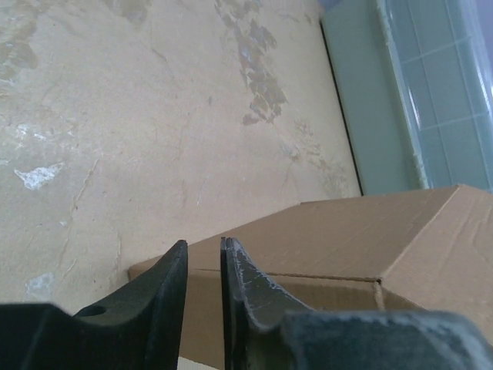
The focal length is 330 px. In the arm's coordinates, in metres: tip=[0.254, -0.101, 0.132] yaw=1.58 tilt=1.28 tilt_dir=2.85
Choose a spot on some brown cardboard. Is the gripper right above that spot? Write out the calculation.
Brown cardboard: pixel (437, 248)
Going straight down, the gripper lands at: (88, 260)
Offset right in the picture ≈ 0.093 m
Offset up in the picture ≈ -0.001 m
Picture right, in the arm's axes = (cos(yaw), sin(yaw)) = (cos(1.58), sin(1.58)) = (-0.009, 1.000)
Picture up, in the arm's axes = (-sin(yaw), cos(yaw)) = (-1.000, -0.009)
Move = offset right · picture right + offset up · picture up = 0.093 · (-0.009, 1.000) + (-0.001) · (-1.000, -0.009) = (0.000, 0.093) m
Goal = tip + move = (0.254, -0.101) + (0.000, 0.093) = (0.254, -0.008) m
Length of the move = √(0.000² + 0.093²) = 0.093 m
Lined up (within 0.02 m)? 0.093 ≥ 0.02, so no
